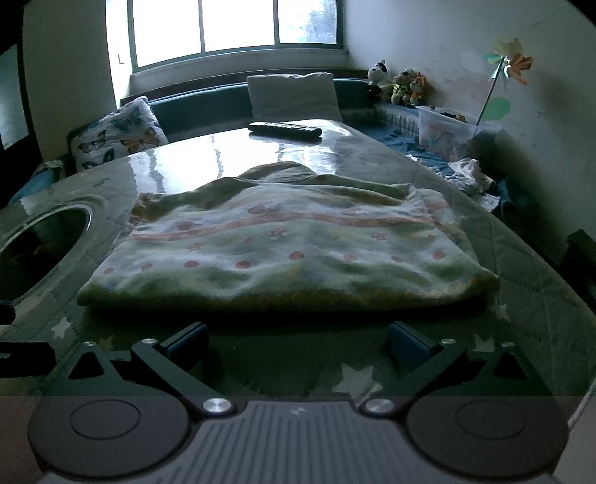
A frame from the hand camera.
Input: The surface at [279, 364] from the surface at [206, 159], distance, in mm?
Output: Close to 380 mm.
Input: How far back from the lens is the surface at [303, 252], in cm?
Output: Approximately 18.3 cm.
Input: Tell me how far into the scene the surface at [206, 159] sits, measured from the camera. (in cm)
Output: The camera is 42.1 cm from the surface at [206, 159].
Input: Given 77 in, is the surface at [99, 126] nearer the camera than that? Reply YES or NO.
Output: YES.
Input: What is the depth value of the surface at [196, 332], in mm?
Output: I'd estimate 121 mm.
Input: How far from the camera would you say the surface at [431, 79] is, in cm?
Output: About 134.3 cm.
